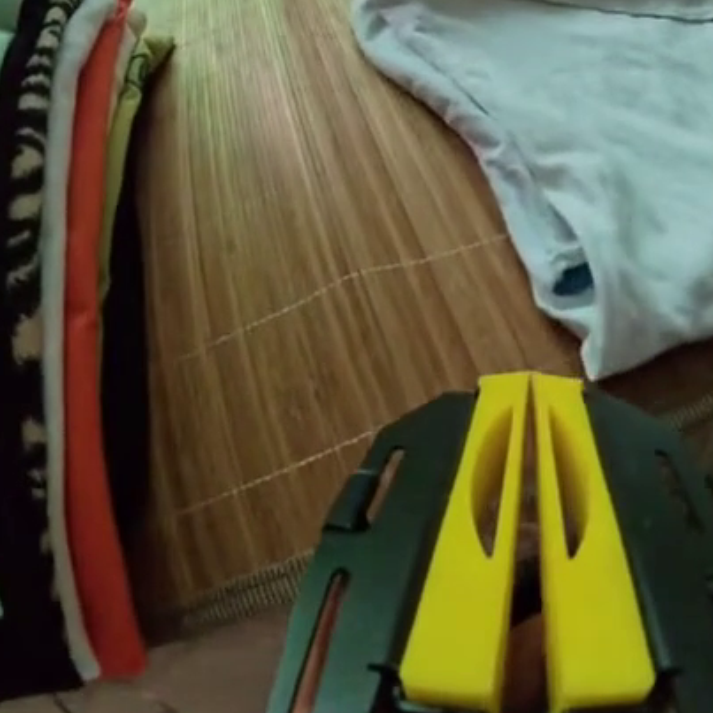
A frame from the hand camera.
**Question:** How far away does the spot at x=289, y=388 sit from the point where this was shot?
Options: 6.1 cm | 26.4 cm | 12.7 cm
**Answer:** 26.4 cm

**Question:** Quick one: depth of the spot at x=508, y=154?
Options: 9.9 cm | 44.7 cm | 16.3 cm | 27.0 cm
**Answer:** 27.0 cm

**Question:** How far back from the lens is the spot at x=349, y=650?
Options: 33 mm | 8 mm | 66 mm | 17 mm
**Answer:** 66 mm

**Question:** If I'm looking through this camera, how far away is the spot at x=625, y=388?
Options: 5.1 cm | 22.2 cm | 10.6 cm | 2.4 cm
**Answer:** 22.2 cm

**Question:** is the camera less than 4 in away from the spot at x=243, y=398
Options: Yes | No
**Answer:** No

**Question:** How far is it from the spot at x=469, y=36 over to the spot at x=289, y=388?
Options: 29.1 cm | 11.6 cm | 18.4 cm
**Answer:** 29.1 cm

